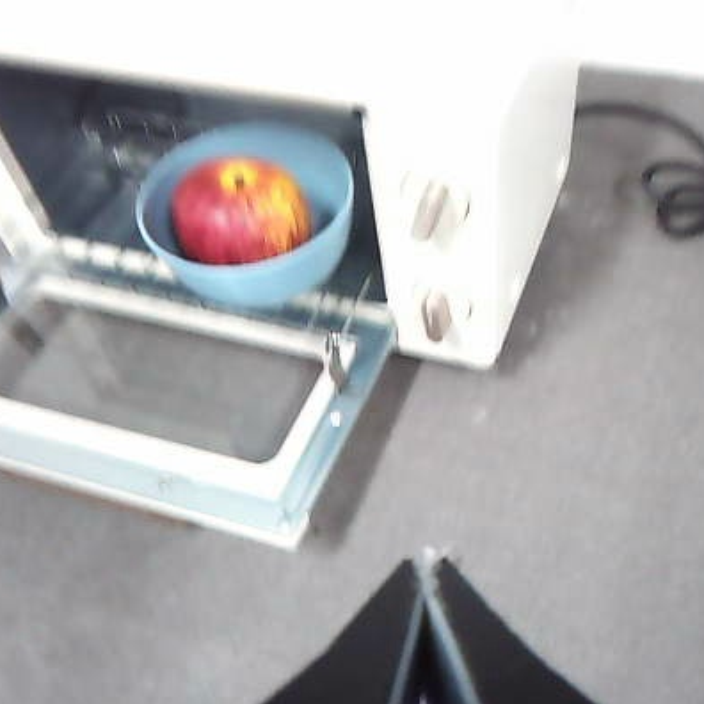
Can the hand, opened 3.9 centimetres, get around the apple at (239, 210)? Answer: no
